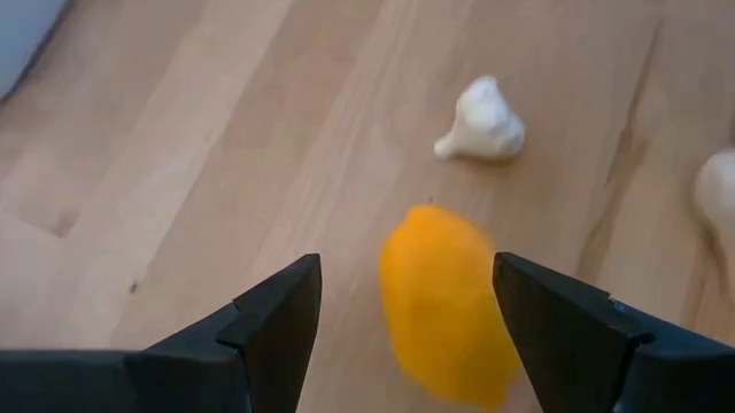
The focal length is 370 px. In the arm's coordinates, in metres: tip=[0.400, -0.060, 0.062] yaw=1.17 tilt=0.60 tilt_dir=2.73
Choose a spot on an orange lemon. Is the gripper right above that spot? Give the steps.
Orange lemon: at (447, 304)
Going straight down, the gripper lands at: (395, 282)
Offset right in the picture ≈ 0.020 m
Offset up in the picture ≈ -0.009 m
Picture right, in the arm's axes = (cos(yaw), sin(yaw)) = (cos(1.17), sin(1.17)) = (0.390, 0.921)
Picture up, in the arm's axes = (-sin(yaw), cos(yaw)) = (-0.921, 0.390)
Move = offset right * picture right + offset up * picture up = 0.020 * (0.390, 0.921) + (-0.009) * (-0.921, 0.390) = (0.016, 0.015) m
Goal = tip + move = (0.400, -0.060) + (0.016, 0.015) = (0.416, -0.045) m
Length of the move = sqrt(0.016^2 + 0.015^2) = 0.022 m
Lined up (within 0.02 m)? 0.022 >= 0.02, so no
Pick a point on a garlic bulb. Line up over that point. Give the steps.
Garlic bulb: at (482, 121)
Going straight down, the gripper lands at: (395, 282)
Offset right in the picture ≈ 0.038 m
Offset up in the picture ≈ 0.067 m
Picture right, in the arm's axes = (cos(yaw), sin(yaw)) = (cos(1.17), sin(1.17)) = (0.390, 0.921)
Picture up, in the arm's axes = (-sin(yaw), cos(yaw)) = (-0.921, 0.390)
Move = offset right * picture right + offset up * picture up = 0.038 * (0.390, 0.921) + 0.067 * (-0.921, 0.390) = (-0.047, 0.061) m
Goal = tip + move = (0.400, -0.060) + (-0.047, 0.061) = (0.353, 0.001) m
Length of the move = sqrt((-0.047)^2 + 0.061^2) = 0.077 m
Lined up to begin with (within 0.02 m)? 0.077 >= 0.02, so no
